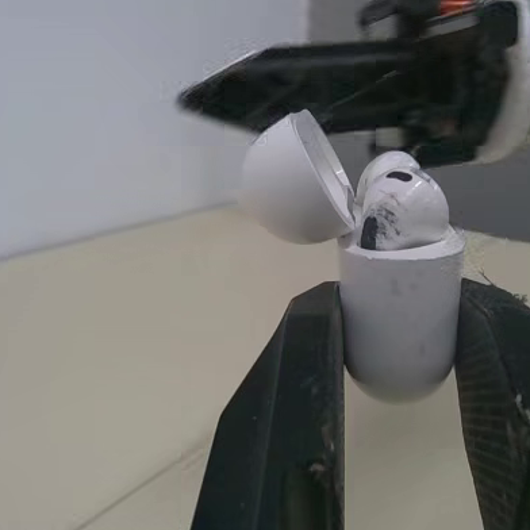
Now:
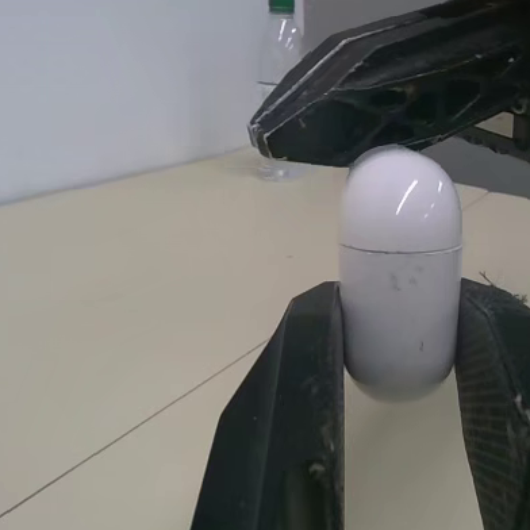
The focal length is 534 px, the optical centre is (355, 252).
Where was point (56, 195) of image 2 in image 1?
[70, 246]
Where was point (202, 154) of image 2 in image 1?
[211, 204]
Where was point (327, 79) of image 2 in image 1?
moved
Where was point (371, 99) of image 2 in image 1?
moved
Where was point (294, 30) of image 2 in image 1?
hidden
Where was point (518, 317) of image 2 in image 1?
on the gripper
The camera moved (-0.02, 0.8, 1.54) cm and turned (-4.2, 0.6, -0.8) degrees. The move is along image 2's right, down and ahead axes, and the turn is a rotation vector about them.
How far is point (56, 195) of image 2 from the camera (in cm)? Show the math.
In image 1: (70, 246)
Lens distortion: small
Corrected for the turn = (70, 246) rotated by (4.2, -0.6, 0.8) degrees = (62, 203)
Disparity in y = 203 − 195 = 8 px, too small to triangulate
Depth ≈ 60.7 cm
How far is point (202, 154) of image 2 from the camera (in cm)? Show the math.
In image 1: (211, 204)
Lens distortion: small
Corrected for the turn = (211, 204) rotated by (4.2, -0.6, 0.8) degrees = (205, 162)
Disparity in y = 162 − 154 = 8 px, too small to triangulate
Depth ≈ 76.7 cm
